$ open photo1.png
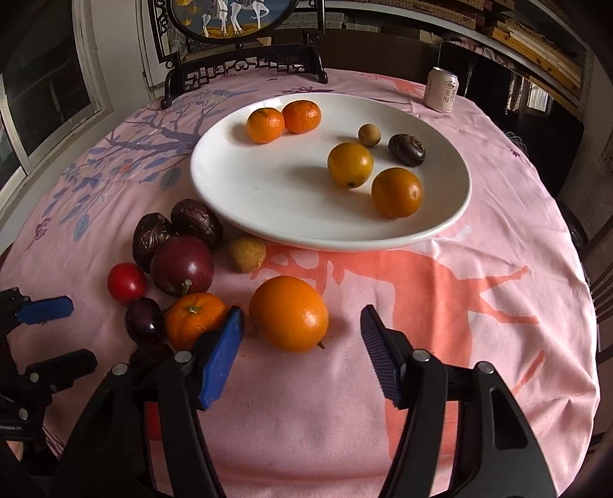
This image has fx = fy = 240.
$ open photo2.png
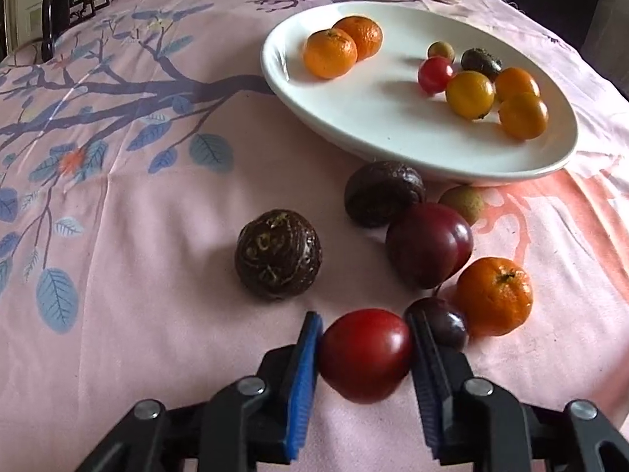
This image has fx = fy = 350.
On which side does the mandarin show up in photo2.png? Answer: right
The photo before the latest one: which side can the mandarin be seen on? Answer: left
